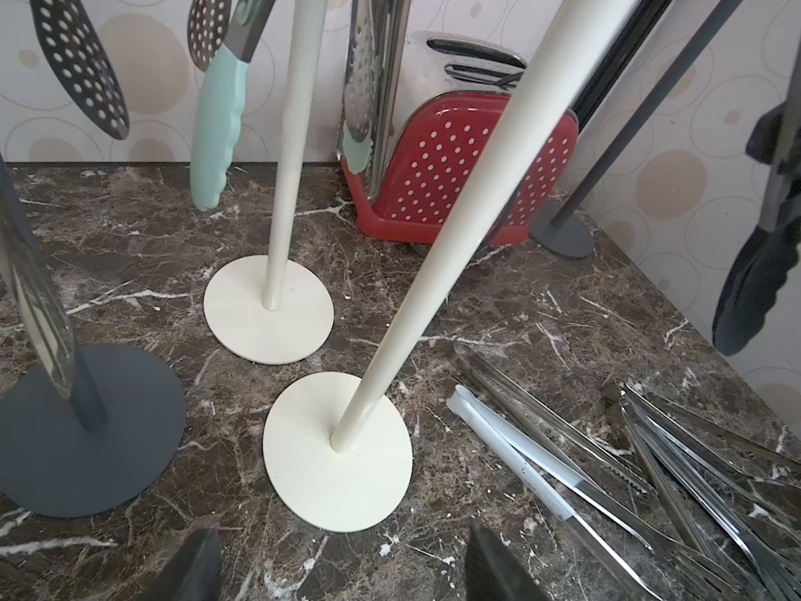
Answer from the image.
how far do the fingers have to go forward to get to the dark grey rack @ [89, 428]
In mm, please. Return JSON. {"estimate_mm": 190}
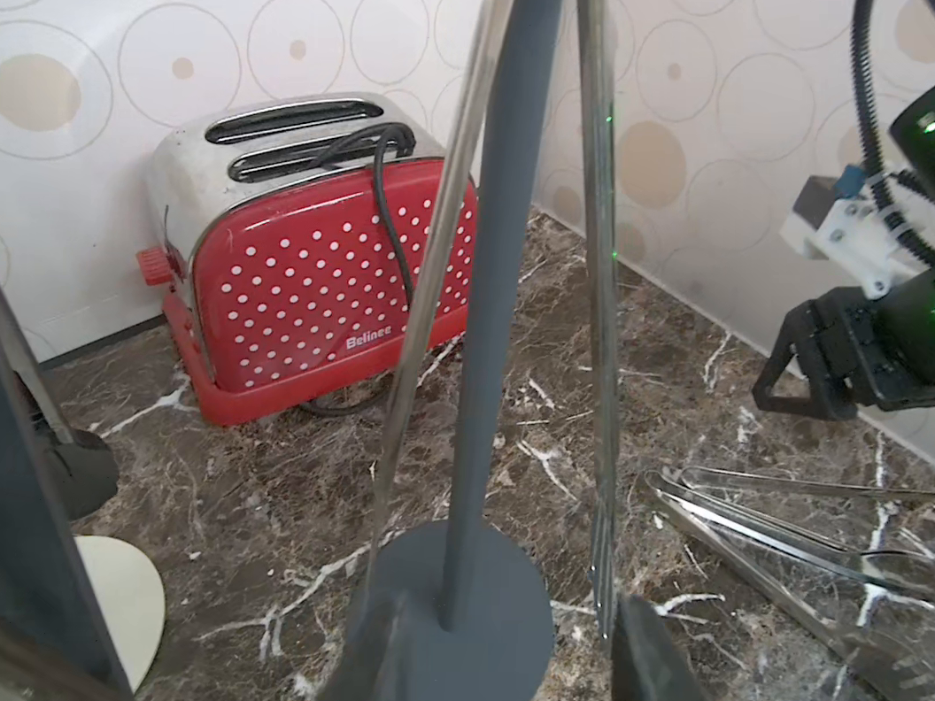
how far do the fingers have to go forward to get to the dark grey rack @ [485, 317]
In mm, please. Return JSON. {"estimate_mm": 146}
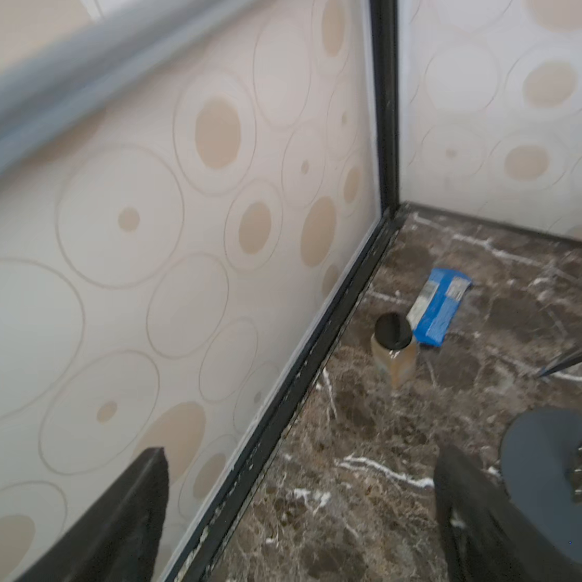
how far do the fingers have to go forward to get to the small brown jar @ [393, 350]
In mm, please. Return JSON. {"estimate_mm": 255}
